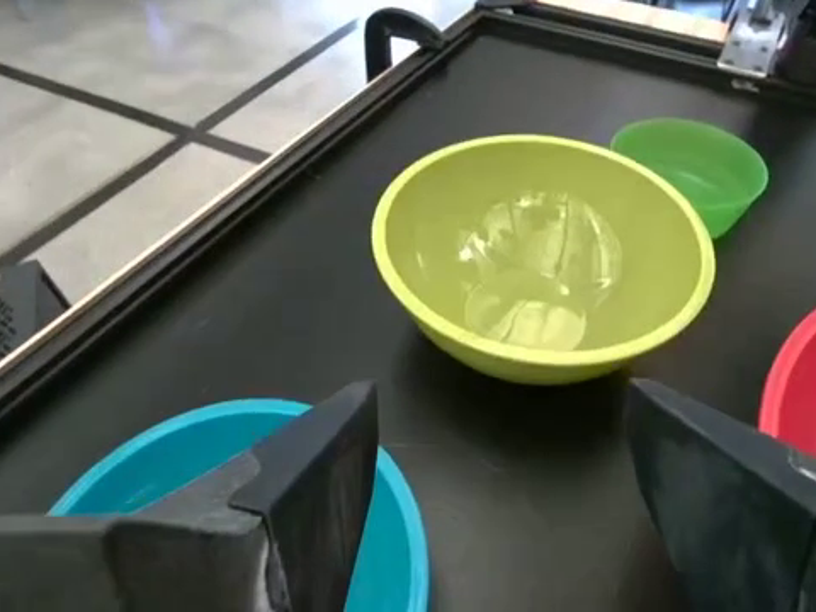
**Can you tell how far the blue bowl located at <157, 463> is from the camera? Use a full sentence.**
In this image, the depth of the blue bowl located at <157, 463> is roughly 24.9 centimeters.

**The lime green bowl located at <544, 255> less wide than 10 centimeters? Answer yes or no.**
No.

**How far are the blue bowl located at <157, 463> and the lime green bowl located at <544, 255> from each other? Use a full sentence.**
The distance of the blue bowl located at <157, 463> from the lime green bowl located at <544, 255> is about 27.1 centimeters.

